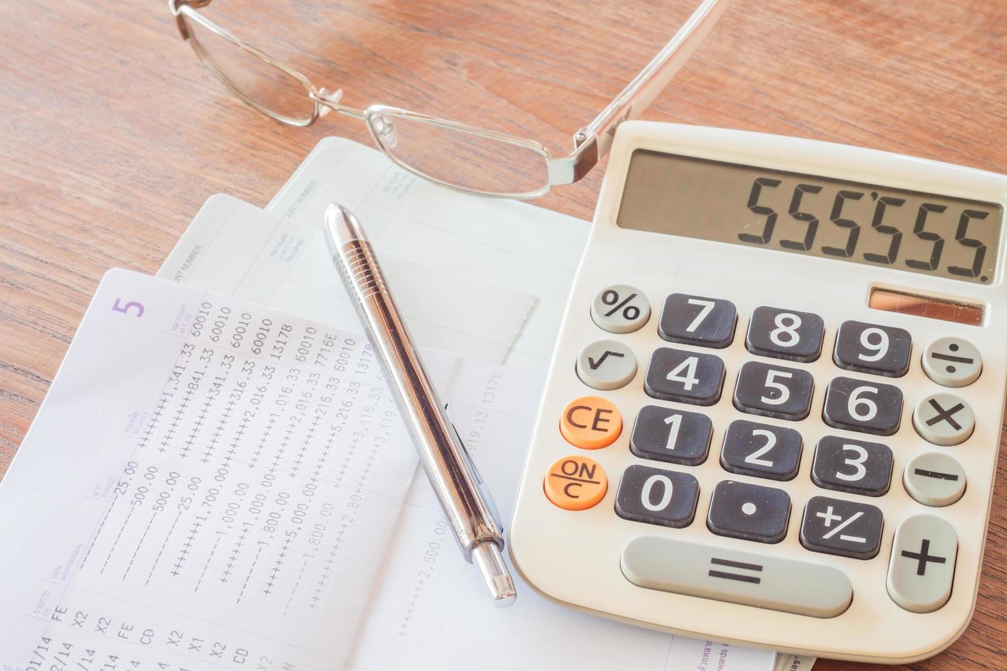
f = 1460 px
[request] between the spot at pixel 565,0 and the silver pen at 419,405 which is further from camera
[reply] It's the spot at pixel 565,0.
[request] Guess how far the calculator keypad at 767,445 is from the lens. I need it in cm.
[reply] Looks like 39.4 centimeters.
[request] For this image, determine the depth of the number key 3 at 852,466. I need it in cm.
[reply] Close to 38.9 centimeters.
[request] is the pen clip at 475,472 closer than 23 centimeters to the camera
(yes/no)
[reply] no
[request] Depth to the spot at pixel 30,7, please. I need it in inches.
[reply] I'd say 21.8 inches.
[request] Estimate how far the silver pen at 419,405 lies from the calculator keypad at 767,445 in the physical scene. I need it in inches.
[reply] Straight line: 3.9 inches.
